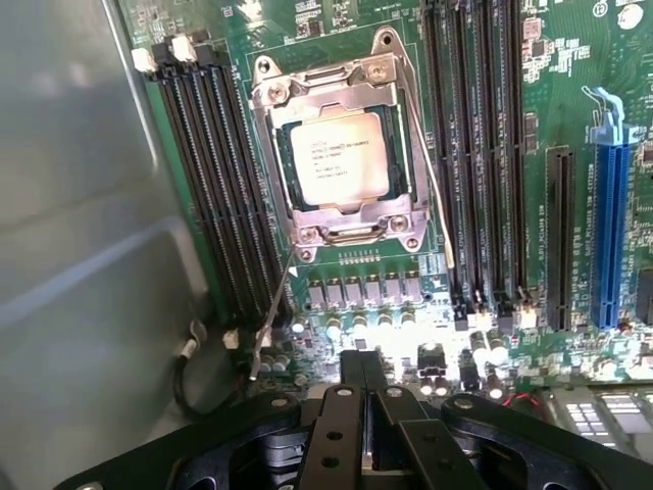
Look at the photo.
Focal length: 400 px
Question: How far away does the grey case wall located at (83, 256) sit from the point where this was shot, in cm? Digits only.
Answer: 15.5

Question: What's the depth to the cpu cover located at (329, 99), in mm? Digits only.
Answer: 177

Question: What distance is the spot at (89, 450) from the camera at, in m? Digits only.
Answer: 0.152

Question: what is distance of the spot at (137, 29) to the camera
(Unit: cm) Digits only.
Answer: 18.7

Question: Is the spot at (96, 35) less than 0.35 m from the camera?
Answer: yes

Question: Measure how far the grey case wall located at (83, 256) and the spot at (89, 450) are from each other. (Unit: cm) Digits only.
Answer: 7.5

